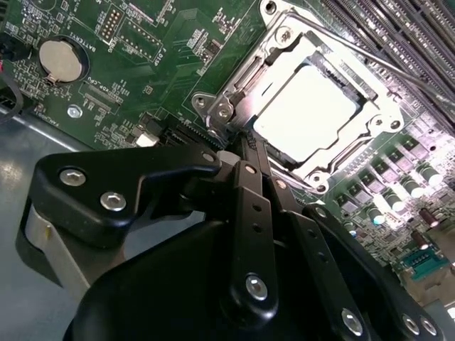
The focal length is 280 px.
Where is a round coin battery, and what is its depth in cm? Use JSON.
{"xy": [60, 60], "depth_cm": 13.5}
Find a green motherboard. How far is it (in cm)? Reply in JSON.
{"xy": [142, 65], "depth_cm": 14.3}
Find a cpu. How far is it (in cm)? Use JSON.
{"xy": [306, 116], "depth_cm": 14.8}
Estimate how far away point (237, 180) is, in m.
0.110
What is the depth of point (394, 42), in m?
0.133
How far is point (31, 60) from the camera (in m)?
0.142
